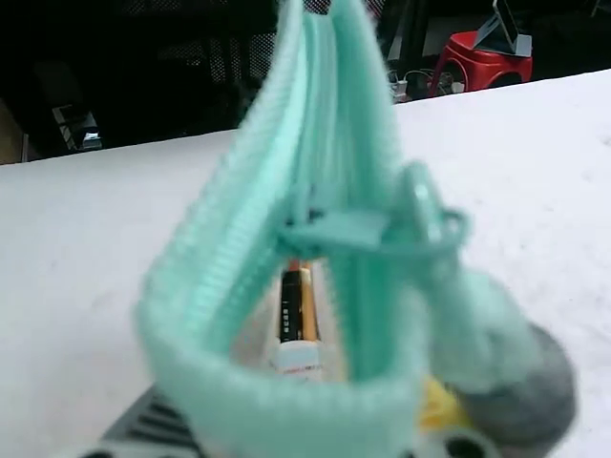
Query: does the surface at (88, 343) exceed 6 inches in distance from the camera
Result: yes
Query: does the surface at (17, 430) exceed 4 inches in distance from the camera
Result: yes
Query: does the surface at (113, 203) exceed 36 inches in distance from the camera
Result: no
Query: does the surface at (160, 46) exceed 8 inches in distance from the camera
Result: yes
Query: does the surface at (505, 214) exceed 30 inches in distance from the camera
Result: no
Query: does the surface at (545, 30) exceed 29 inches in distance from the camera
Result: yes
